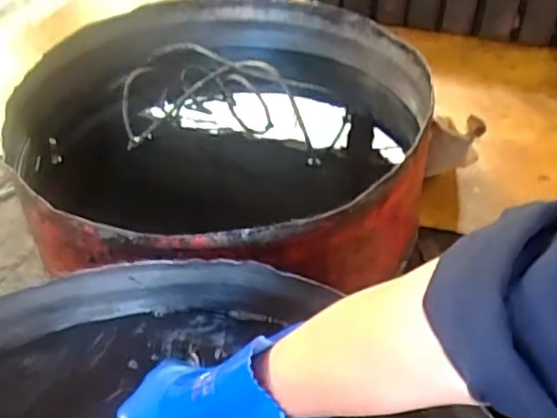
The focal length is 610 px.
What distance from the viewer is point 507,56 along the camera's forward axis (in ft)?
4.93

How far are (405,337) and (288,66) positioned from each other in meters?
0.72

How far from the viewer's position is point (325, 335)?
15.53 inches

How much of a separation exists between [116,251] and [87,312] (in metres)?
0.07

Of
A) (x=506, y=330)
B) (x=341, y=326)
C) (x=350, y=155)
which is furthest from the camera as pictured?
(x=350, y=155)

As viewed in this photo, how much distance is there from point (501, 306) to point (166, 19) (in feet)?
2.74

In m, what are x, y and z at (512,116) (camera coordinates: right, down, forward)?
(0.493, -0.196, 1.342)

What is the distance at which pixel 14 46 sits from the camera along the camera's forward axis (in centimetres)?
177.4

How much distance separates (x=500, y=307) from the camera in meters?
0.29

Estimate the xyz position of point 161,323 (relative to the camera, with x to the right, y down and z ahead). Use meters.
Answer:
(-0.119, 0.116, 0.614)

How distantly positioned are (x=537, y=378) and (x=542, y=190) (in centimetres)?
99.3

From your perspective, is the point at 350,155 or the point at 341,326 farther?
the point at 350,155

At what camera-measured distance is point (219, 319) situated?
61.5 cm

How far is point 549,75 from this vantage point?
1444 millimetres

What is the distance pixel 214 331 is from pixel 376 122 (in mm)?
540

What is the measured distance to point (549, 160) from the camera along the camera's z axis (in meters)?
1.24

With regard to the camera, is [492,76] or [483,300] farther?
[492,76]

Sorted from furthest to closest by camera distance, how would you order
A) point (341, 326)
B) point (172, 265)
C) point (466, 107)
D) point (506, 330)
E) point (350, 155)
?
point (466, 107) → point (350, 155) → point (172, 265) → point (341, 326) → point (506, 330)

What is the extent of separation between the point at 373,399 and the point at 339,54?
70.8 centimetres

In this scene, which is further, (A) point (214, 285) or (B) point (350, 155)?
(B) point (350, 155)

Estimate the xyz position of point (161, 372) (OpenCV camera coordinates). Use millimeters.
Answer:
(-102, 143, 529)

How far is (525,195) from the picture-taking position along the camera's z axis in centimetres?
119.4

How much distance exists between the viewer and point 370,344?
0.37 metres
